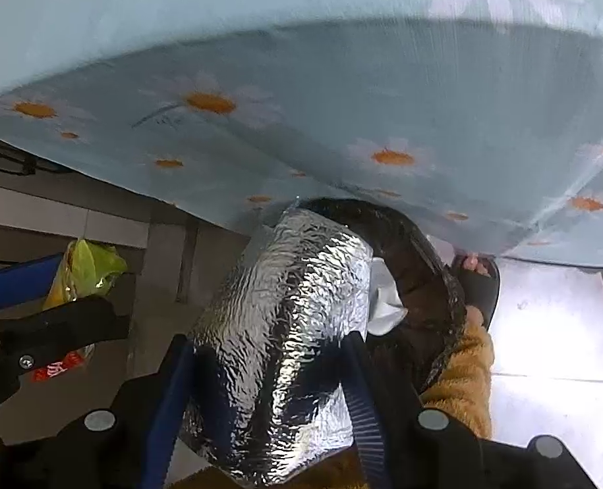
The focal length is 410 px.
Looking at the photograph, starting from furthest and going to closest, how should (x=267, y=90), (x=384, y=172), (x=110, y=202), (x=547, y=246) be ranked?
(x=110, y=202), (x=547, y=246), (x=384, y=172), (x=267, y=90)

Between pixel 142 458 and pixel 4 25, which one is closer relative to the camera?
pixel 142 458

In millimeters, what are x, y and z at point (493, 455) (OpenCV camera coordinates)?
(41, 43, 69)

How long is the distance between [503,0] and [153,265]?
3.803ft

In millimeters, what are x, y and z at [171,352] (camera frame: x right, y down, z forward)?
(-36, 30, 105)

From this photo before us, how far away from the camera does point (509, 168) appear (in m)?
0.184

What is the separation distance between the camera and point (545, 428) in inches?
30.49

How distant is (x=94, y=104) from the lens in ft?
0.560

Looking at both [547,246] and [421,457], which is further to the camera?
[547,246]

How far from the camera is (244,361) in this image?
0.109 meters

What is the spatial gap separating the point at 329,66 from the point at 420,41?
0.034 meters

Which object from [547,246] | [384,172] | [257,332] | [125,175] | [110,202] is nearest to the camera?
[257,332]

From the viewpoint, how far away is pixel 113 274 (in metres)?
0.145

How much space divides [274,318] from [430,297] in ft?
1.187

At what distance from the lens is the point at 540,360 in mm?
804

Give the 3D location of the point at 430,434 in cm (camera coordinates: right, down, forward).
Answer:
(2.7, 3.8, 7.2)

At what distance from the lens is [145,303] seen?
112.2cm

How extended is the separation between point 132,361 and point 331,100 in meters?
1.183

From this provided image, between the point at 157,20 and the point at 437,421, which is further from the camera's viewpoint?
the point at 157,20

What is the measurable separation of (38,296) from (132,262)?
3.278 ft

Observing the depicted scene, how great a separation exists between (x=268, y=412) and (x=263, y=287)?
36 mm

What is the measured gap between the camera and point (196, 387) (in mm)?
112

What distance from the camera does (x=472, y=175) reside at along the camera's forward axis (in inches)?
8.22
